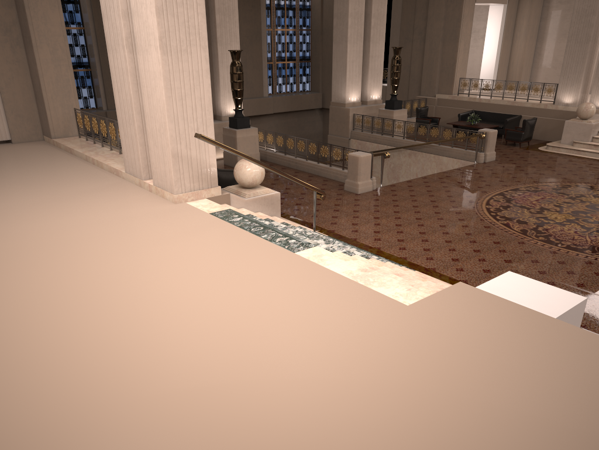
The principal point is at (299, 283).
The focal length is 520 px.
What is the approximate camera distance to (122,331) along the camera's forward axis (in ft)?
13.4

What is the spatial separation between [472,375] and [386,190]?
331 inches

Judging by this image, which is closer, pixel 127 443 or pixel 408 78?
pixel 127 443

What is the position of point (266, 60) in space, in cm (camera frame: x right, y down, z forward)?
(-143, -970, 2233)

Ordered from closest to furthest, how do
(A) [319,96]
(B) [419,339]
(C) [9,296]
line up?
1. (B) [419,339]
2. (C) [9,296]
3. (A) [319,96]

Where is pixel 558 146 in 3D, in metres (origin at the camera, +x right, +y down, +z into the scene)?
(7.63, -4.06, 15.20)

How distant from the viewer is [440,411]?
10.5 feet

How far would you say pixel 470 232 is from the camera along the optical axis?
29.4 ft

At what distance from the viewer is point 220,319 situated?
4.25m

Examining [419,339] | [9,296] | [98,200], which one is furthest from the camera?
[98,200]

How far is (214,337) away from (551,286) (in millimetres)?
3398

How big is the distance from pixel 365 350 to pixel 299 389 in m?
0.68

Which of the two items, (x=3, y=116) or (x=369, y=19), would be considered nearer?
(x=3, y=116)

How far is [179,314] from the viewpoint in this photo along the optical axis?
14.2 ft

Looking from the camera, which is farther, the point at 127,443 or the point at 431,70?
the point at 431,70

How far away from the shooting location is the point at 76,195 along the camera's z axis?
24.9 ft

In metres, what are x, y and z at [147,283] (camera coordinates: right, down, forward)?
(-1.44, -0.01, 4.88)

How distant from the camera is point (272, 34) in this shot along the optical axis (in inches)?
895

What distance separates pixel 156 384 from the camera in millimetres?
3450

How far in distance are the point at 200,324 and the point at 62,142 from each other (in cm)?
847

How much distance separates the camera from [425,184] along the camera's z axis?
11845mm

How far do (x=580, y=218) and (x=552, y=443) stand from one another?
7.99 metres

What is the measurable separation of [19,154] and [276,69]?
618 inches
